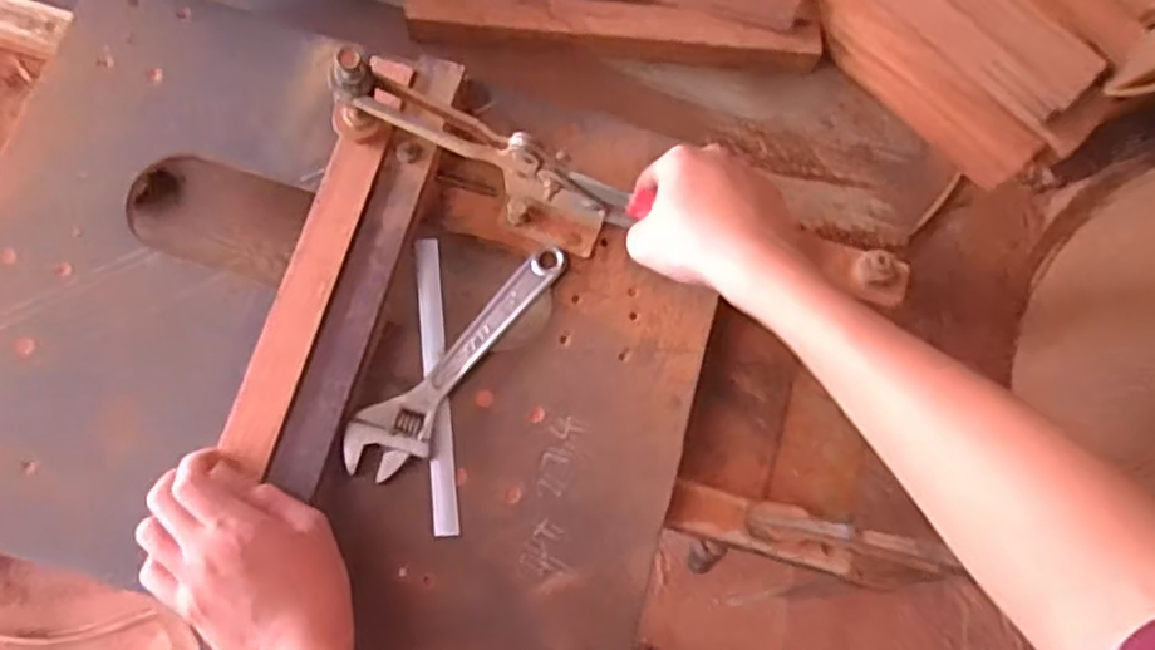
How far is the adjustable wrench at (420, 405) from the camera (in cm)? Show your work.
Opposite edges: (344, 466), (567, 265)
Real span parallel to the image plane ≈ 19.8 cm
Span in pixels = √((567 − 344)² + (466 − 265)²) = 300 px
Focal length ≈ 840 px
Depth = focal length × real span ÷ span in pixels = 840 × 19.8 ÷ 300 = 55.4 cm
